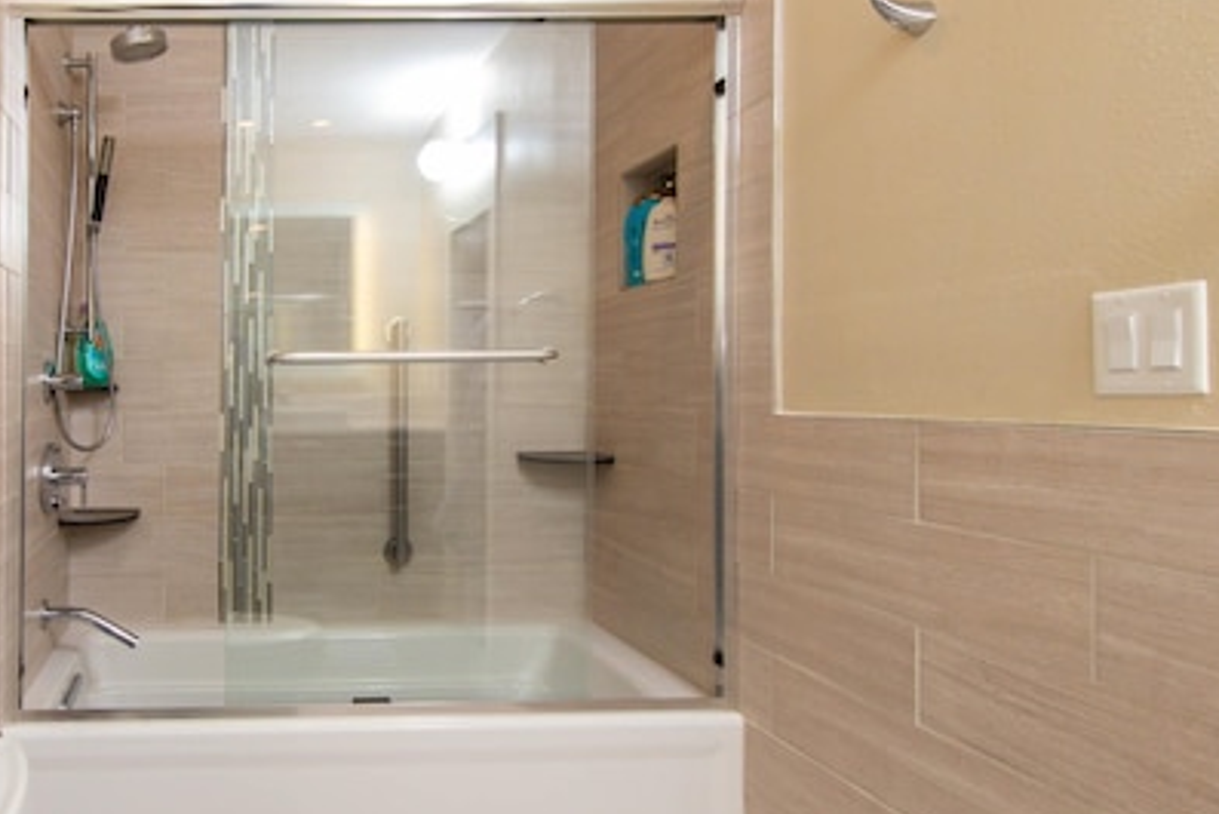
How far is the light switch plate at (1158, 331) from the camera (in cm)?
112.5
